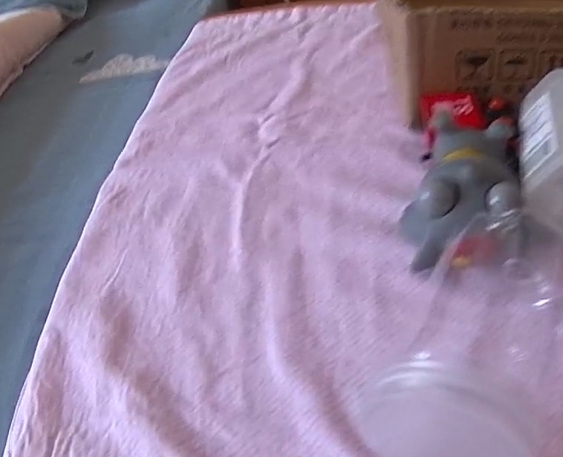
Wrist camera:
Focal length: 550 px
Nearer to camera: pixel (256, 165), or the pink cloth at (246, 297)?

the pink cloth at (246, 297)

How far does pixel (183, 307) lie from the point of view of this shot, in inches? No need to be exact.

roughly 9 in

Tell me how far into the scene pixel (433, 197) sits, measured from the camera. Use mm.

roughly 215 mm

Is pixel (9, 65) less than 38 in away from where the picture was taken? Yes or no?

yes

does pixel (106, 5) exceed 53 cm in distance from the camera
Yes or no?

yes

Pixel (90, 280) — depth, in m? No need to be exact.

roughly 0.27 m

